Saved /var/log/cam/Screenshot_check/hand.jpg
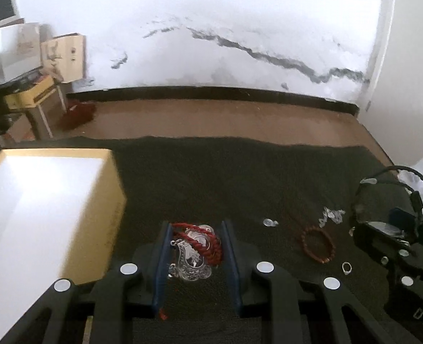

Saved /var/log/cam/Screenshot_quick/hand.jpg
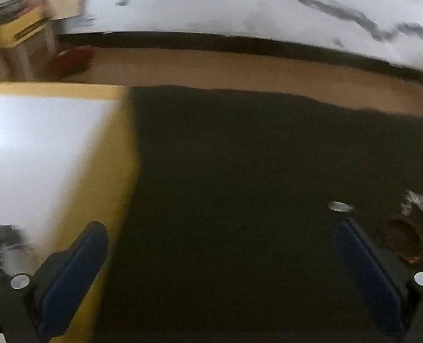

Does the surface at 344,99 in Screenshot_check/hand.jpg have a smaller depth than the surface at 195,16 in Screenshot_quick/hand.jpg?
no
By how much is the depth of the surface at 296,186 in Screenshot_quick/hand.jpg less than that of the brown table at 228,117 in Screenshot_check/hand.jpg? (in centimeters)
110.5 cm
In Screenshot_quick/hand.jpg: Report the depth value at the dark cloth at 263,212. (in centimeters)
28.9 cm
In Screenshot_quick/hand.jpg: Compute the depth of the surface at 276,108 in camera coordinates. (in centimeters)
41.0 cm
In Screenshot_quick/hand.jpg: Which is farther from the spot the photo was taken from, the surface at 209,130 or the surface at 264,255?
the surface at 209,130
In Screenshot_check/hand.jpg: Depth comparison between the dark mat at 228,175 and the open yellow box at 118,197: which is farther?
the dark mat
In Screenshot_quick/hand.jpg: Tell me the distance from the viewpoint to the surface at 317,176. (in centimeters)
32.4 cm
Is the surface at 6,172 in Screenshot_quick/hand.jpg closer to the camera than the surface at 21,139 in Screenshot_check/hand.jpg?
yes
